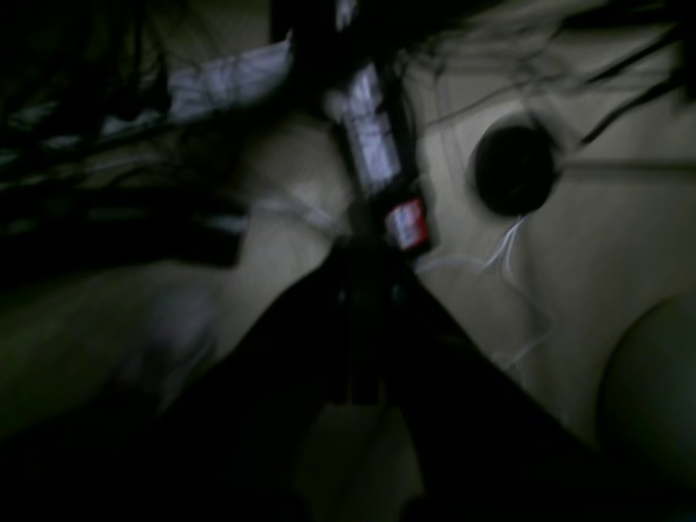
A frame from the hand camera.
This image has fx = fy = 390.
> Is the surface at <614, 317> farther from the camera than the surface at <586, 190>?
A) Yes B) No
A) Yes
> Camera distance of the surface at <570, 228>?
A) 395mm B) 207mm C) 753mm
B) 207mm
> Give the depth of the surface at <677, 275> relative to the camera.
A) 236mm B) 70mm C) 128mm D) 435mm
A) 236mm
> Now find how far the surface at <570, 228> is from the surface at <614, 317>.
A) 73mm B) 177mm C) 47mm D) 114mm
A) 73mm
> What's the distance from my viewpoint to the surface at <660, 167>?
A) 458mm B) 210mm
B) 210mm
